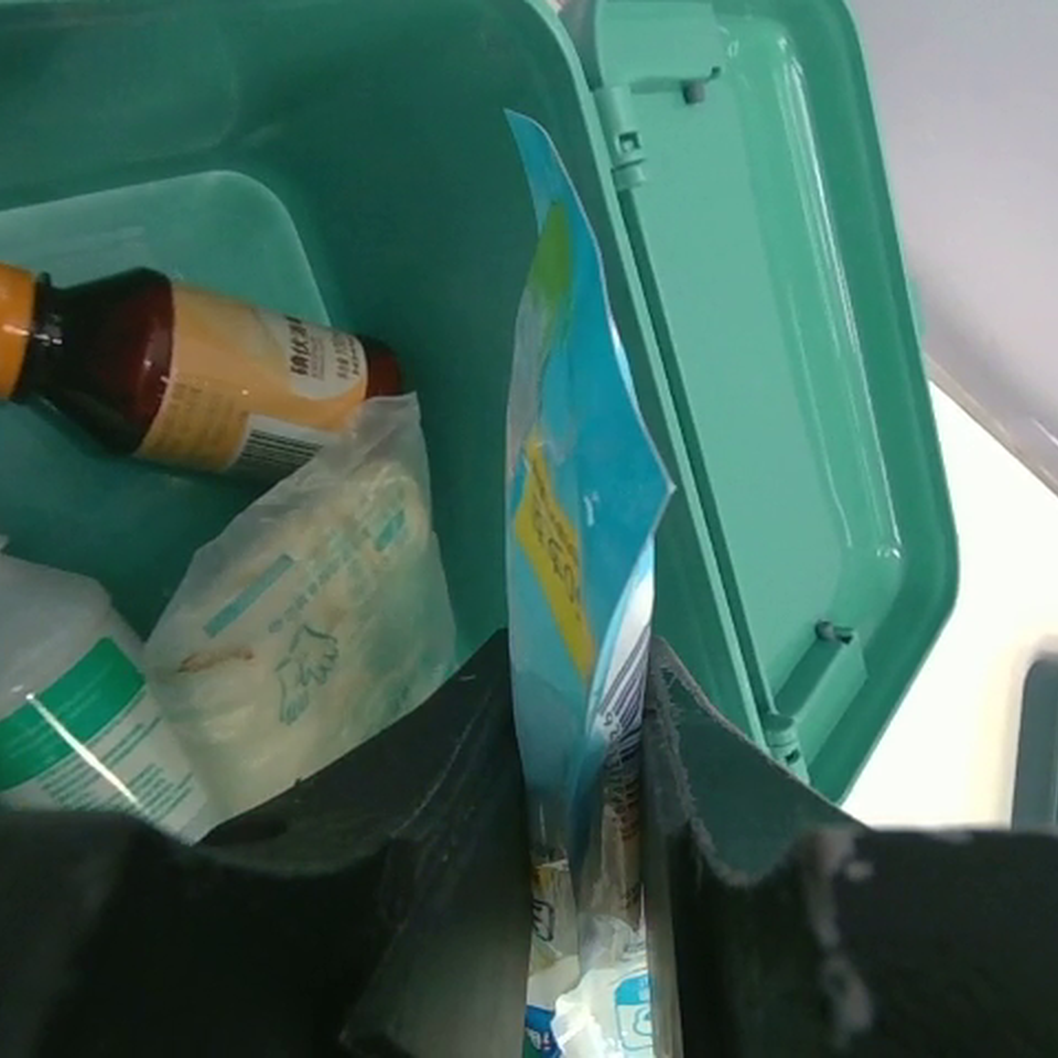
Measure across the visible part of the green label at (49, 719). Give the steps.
Actual size ≈ 1.5 cm
Edge pixels: (33, 695), (73, 753)
Apparent size = √((73 − 33)² + (753 − 695)²) = 70 px
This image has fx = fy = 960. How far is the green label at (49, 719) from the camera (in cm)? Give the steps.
Depth = focal length × actual size ÷ apparent size = 960 × 1.5 ÷ 70 = 20.6 cm
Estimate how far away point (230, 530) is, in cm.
20.1
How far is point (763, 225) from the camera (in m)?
0.302
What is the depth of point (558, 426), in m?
0.106
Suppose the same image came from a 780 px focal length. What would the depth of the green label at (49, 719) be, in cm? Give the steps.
Depth = focal length × actual size ÷ apparent size = 780 × 1.5 ÷ 70 = 16.7 cm
